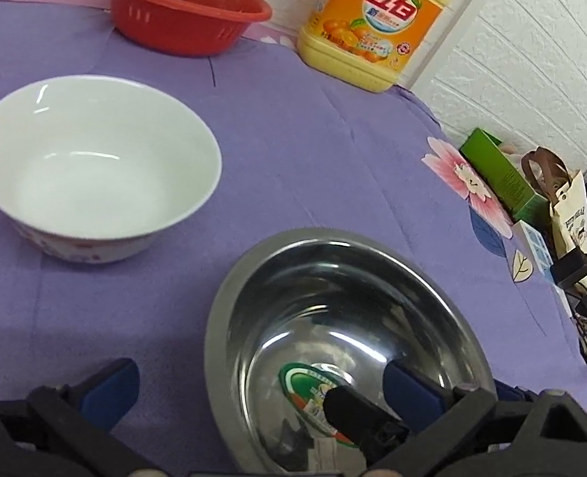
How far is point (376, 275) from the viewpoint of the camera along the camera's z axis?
0.20 meters

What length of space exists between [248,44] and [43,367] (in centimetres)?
42.4

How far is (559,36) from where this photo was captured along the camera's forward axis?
61.7 centimetres

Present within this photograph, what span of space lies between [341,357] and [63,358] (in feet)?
0.44

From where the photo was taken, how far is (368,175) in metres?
0.34

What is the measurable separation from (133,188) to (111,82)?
2.36 inches

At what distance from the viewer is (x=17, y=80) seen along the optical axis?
0.753 ft

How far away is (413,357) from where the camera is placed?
0.661 feet

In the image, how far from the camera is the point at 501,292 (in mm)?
328

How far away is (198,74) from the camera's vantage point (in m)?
0.34

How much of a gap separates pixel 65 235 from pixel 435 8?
499 mm

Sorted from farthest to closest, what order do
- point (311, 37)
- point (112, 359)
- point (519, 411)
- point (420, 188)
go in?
1. point (311, 37)
2. point (420, 188)
3. point (112, 359)
4. point (519, 411)

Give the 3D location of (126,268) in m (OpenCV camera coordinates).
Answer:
(-0.079, 0.014, 0.179)

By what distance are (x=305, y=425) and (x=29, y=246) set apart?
0.506ft

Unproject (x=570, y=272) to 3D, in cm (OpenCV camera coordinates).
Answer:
(45.4, 4.6, 54.0)

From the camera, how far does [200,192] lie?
16.3 cm

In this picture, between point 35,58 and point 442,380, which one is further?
point 35,58

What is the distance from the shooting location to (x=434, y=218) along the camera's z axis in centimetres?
34.8

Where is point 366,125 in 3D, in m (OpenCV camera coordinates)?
(0.080, -0.123, 0.418)

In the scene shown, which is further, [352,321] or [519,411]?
[352,321]

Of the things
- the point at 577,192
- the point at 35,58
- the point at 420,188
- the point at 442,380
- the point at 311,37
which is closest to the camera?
the point at 442,380

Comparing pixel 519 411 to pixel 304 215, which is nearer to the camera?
pixel 519 411

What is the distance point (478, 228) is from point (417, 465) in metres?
0.35
